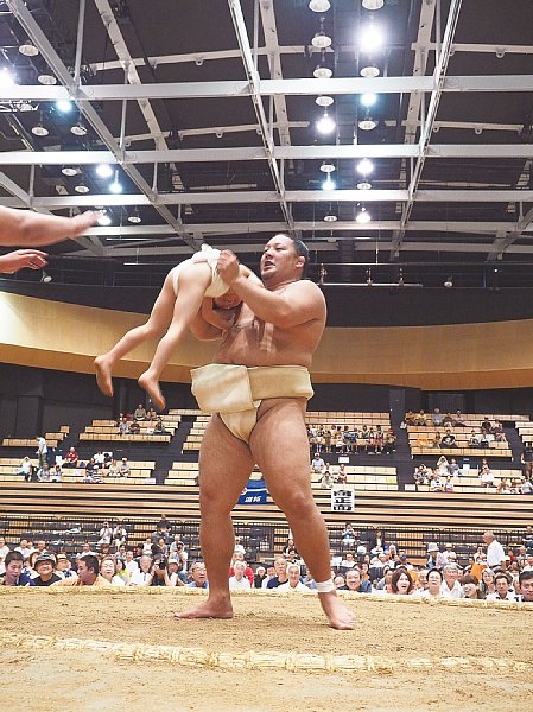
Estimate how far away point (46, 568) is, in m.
5.910
